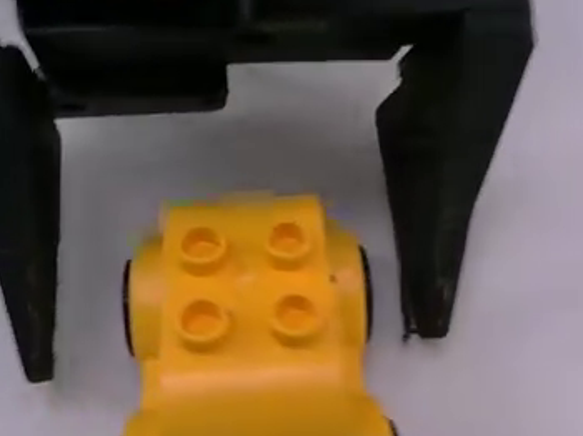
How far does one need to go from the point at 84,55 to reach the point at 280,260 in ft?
0.255

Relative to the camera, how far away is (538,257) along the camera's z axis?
0.197 metres

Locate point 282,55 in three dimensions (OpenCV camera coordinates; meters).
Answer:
(-0.002, -0.041, 0.167)

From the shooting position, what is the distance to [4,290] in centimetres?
14.3

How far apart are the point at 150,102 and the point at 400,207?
0.246 feet

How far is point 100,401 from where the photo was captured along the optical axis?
16.5cm

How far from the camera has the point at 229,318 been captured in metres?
0.119

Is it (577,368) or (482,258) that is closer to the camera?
(577,368)

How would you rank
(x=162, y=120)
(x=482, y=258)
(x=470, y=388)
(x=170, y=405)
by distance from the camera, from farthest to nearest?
(x=162, y=120)
(x=482, y=258)
(x=470, y=388)
(x=170, y=405)

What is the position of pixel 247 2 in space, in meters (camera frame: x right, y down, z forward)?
(-0.010, -0.047, 0.144)

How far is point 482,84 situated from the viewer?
0.154m

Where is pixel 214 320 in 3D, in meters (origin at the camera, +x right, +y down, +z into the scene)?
(-0.014, 0.019, 0.121)

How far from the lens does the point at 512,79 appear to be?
155mm

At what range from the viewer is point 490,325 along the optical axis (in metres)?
0.182

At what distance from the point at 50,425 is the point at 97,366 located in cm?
1.9

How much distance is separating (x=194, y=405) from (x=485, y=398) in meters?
0.088

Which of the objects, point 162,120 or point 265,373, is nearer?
point 265,373

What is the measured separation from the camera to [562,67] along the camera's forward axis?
9.97 inches

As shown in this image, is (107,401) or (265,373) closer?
(265,373)

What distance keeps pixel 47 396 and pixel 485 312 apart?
12.1 cm

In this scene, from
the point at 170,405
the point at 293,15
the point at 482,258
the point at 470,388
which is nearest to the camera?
the point at 170,405

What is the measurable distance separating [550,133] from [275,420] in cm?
16.3

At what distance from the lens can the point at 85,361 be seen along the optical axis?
172 millimetres
